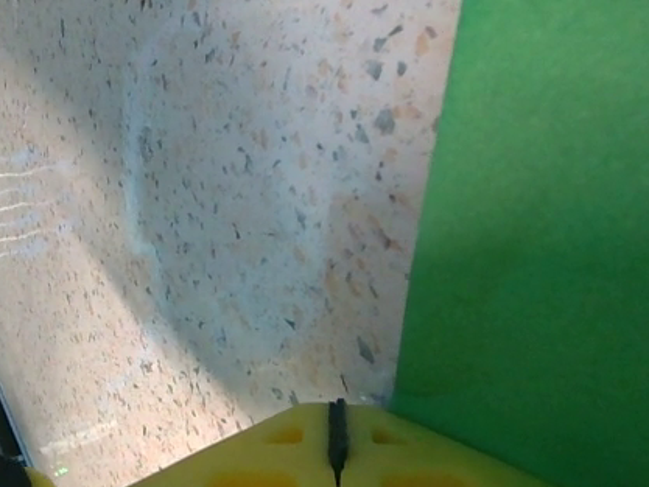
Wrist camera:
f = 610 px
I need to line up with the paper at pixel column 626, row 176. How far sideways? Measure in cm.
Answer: 2.6 cm to the right
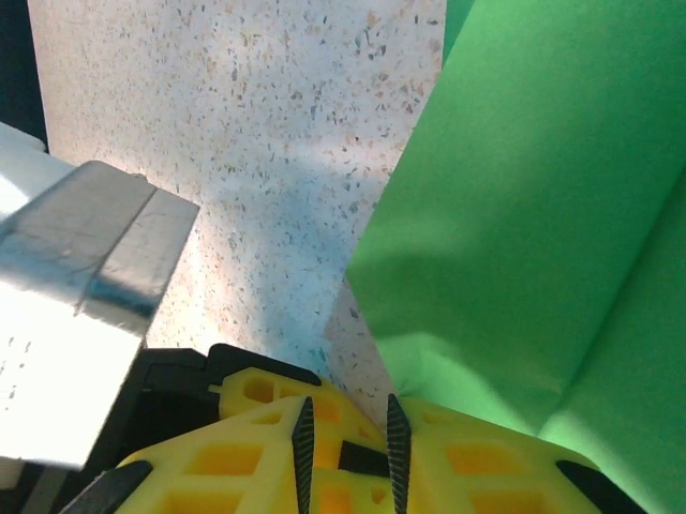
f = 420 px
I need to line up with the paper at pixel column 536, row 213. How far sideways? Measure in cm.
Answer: 3.9 cm to the right
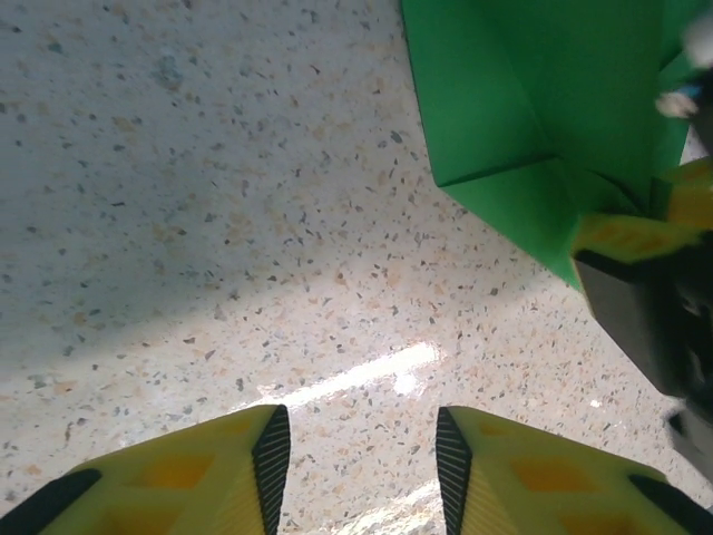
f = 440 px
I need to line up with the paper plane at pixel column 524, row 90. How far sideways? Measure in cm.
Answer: 6.1 cm to the right
